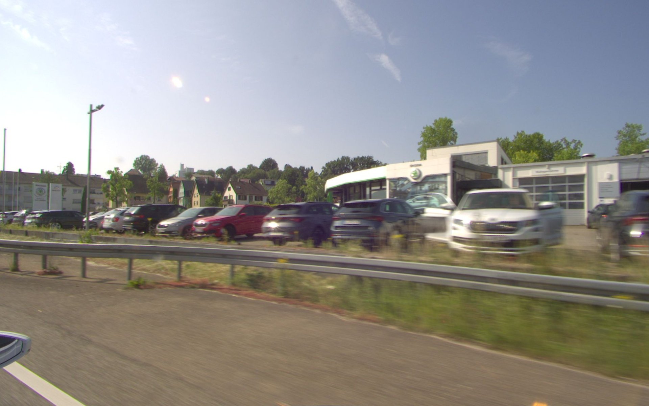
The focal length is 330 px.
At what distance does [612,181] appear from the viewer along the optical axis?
71.9 feet

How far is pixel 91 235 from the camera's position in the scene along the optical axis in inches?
598

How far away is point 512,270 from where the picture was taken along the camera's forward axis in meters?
5.38

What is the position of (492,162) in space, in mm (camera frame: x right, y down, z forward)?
(21346, -5771, 42317)

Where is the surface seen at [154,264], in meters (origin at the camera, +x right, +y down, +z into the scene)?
(-5.08, 1.58, 9.91)

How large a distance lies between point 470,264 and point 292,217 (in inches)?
219

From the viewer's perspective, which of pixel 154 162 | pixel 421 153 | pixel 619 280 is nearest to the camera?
pixel 619 280

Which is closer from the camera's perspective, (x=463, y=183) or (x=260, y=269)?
(x=260, y=269)

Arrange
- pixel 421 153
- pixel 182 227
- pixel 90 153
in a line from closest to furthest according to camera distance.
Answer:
1. pixel 182 227
2. pixel 90 153
3. pixel 421 153

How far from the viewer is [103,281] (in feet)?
24.7

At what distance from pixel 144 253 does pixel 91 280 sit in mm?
1531

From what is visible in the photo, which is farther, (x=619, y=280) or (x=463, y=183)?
(x=463, y=183)

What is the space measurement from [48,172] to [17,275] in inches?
3386

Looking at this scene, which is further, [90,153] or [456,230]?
[90,153]

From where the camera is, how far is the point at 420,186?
24.1 metres

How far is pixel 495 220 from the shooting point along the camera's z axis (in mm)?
5015

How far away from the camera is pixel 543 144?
7371 centimetres

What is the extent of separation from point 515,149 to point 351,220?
76058mm

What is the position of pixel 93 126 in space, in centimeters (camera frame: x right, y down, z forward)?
(-1154, -397, 1658)

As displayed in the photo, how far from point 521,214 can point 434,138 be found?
62234mm

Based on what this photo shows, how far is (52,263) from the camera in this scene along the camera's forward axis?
10.4 metres

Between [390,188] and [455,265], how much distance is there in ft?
66.3

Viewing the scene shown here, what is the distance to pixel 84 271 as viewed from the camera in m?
8.12
